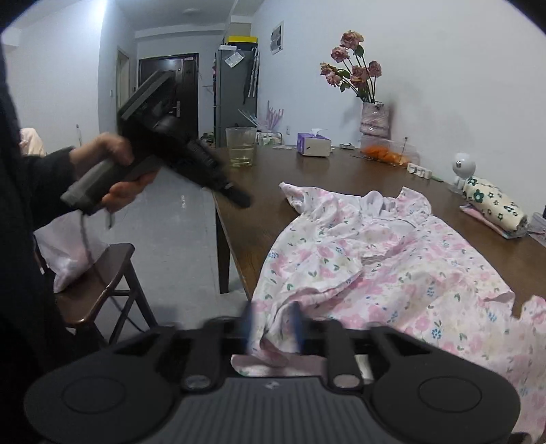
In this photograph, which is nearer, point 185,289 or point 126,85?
point 185,289

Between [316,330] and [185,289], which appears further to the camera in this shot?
[185,289]

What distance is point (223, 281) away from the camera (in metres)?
1.30

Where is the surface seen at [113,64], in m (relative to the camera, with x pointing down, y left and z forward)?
(-2.014, 1.760, 1.836)

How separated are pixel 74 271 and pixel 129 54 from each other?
3.62 metres

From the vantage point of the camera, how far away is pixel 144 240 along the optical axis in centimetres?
177.7

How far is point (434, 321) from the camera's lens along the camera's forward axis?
0.20 m

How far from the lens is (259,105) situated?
9.469 ft

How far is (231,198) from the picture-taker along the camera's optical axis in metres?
0.30

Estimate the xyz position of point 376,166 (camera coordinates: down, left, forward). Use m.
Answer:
(-0.279, -0.352, 0.801)

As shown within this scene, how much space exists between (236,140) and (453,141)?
0.75 metres

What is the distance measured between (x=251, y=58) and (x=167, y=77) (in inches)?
132.47

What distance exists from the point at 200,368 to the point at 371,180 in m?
0.67

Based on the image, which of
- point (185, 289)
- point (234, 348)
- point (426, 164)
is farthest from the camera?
point (185, 289)

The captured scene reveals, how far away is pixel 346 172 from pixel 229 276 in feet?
3.06

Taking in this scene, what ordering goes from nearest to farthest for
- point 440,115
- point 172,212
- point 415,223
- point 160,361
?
1. point 160,361
2. point 415,223
3. point 440,115
4. point 172,212

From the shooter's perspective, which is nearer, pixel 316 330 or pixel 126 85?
pixel 316 330

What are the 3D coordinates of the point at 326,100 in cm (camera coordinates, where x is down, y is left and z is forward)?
(-97.4, -34.5, 147.6)

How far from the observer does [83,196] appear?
0.722 feet

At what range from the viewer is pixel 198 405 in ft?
0.16

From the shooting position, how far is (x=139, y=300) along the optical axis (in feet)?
2.90

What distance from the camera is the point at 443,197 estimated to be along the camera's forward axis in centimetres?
57.3

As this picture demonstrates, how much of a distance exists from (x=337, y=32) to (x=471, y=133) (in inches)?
44.84
